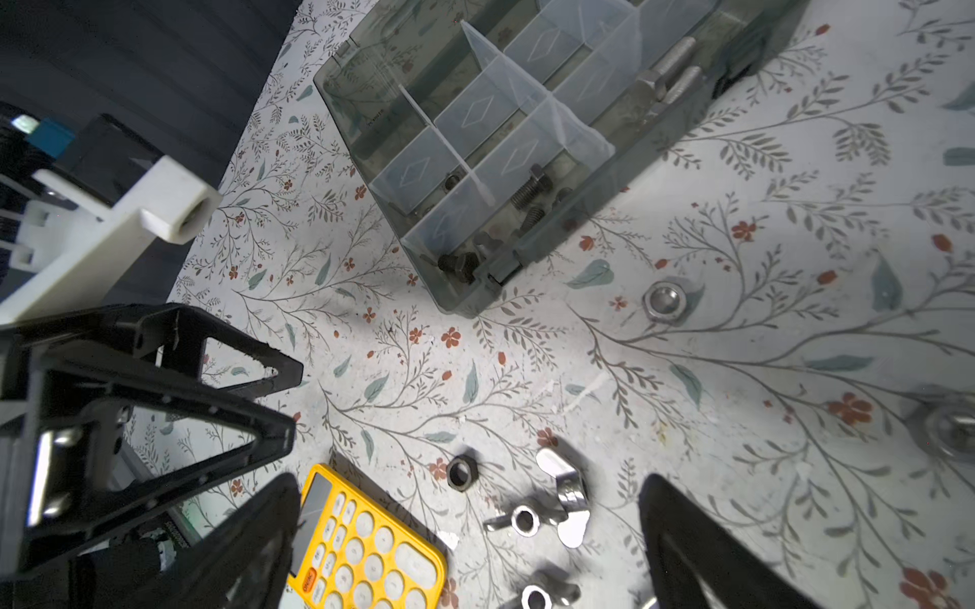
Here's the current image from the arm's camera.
The alignment correction needed for the box @ x=571, y=222 in the gripper's frame is 7.5 cm right and 2.2 cm up.
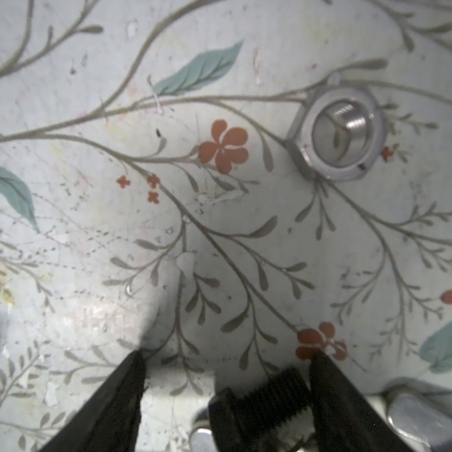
The alignment correction needed for the silver hex nut @ x=336, y=135 in the gripper's frame is 3.6 cm right and 7.4 cm up.
